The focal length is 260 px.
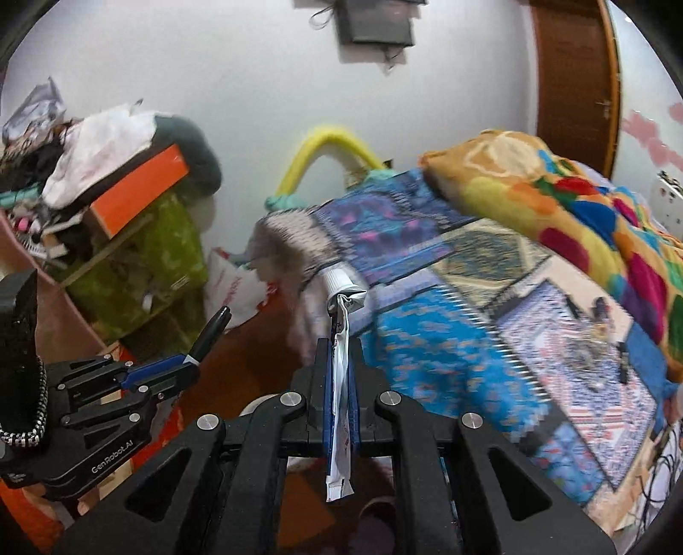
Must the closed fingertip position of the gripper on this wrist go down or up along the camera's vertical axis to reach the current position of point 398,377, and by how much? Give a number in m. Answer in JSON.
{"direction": "down", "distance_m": 0.082}

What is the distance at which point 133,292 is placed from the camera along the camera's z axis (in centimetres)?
58.0

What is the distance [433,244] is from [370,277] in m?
0.149

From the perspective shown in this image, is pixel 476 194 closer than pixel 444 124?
Yes

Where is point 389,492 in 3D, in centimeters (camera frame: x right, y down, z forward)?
(14.1, 52.7, 50.0)

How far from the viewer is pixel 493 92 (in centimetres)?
135.9

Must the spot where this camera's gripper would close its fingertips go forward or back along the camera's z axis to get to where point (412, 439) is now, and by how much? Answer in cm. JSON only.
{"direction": "back", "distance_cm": 7.0}

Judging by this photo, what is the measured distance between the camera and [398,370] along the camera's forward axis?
1.027 feet

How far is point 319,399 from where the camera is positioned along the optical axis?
0.255 feet

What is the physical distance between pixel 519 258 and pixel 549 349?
193 mm

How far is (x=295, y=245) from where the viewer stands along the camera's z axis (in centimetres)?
44.6

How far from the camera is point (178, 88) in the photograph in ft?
2.132

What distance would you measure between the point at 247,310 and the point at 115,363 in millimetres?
862

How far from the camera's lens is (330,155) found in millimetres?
1133

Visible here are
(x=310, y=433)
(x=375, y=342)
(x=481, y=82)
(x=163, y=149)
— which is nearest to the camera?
(x=310, y=433)

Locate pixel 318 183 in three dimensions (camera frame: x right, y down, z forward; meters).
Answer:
(-0.072, -0.474, 1.193)

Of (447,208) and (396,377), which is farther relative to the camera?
(447,208)

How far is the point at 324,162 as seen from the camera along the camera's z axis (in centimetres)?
114.5

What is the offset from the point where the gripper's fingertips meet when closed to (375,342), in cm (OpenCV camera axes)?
(5.5, 4.3, 21.6)

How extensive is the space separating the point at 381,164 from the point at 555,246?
987 millimetres

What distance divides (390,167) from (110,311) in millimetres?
1450

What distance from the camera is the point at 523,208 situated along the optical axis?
446 mm

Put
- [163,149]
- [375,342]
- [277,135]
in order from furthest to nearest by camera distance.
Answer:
[277,135]
[163,149]
[375,342]

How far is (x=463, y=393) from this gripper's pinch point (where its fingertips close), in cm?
22.5

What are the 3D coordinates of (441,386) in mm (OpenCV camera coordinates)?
(132, 126, 287)

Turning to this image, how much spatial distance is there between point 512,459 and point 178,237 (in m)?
0.731

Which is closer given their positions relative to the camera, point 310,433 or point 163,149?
point 310,433
